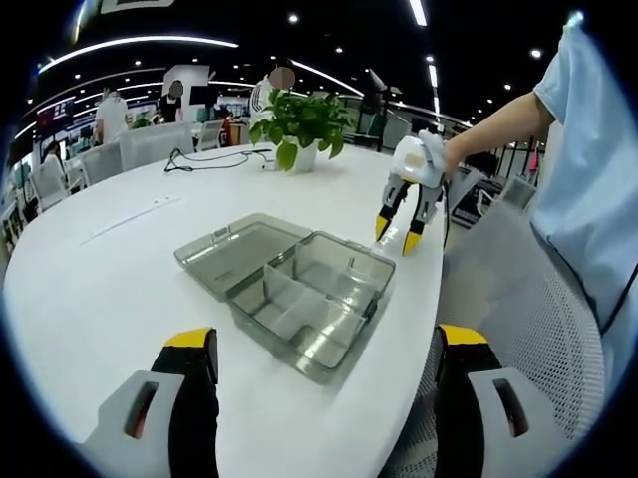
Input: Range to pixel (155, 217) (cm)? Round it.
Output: 33 centimetres
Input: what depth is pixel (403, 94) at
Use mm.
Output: 4156 millimetres
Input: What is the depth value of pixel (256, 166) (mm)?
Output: 726 millimetres
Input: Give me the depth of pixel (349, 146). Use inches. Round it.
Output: 69 inches
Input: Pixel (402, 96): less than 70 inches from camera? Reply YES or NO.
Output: NO
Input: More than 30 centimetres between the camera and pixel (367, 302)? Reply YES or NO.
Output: NO
